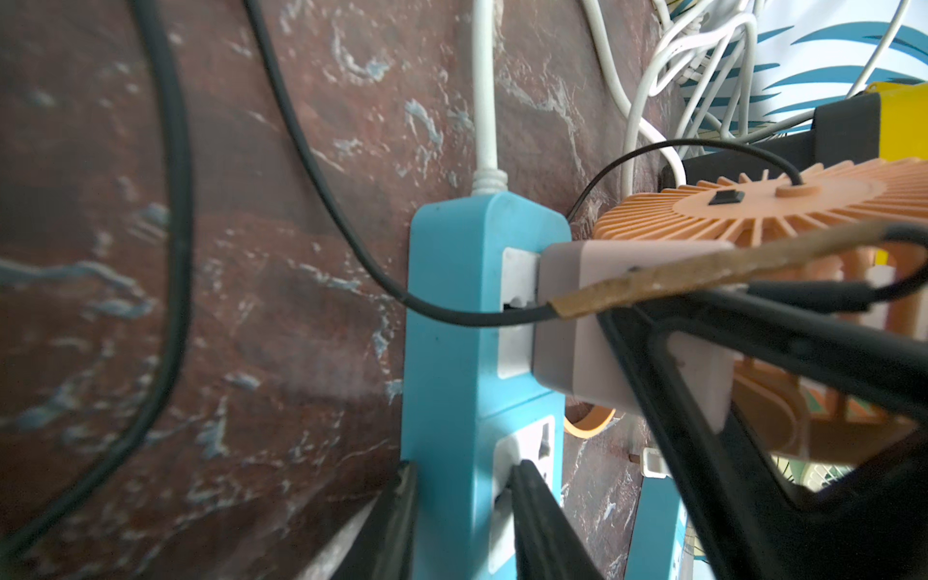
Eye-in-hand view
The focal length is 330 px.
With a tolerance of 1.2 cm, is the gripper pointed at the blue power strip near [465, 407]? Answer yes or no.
no
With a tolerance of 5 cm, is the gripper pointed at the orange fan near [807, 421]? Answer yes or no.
no
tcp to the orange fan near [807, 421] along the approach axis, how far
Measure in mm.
6 mm
